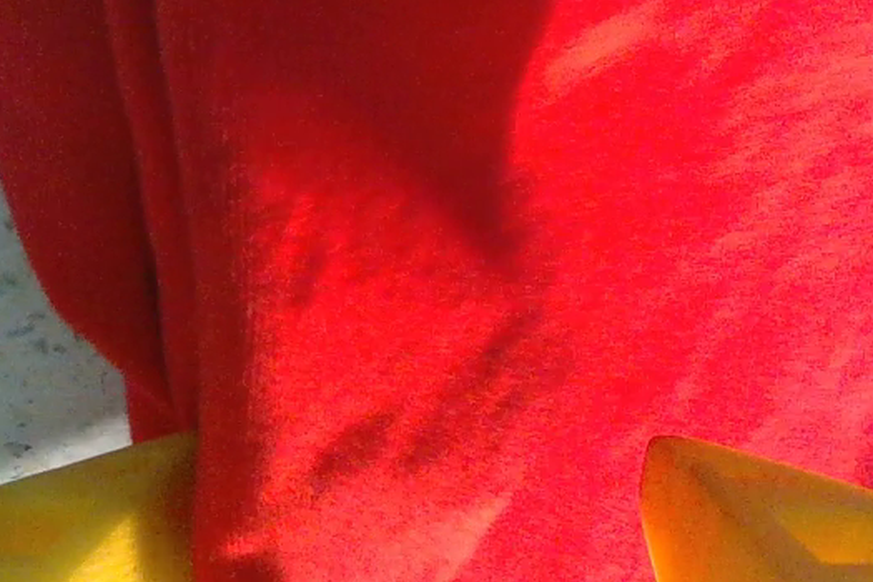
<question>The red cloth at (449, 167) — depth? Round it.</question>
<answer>4 inches</answer>
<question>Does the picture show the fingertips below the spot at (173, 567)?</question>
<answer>no</answer>
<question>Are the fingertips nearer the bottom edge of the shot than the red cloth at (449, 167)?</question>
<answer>yes</answer>
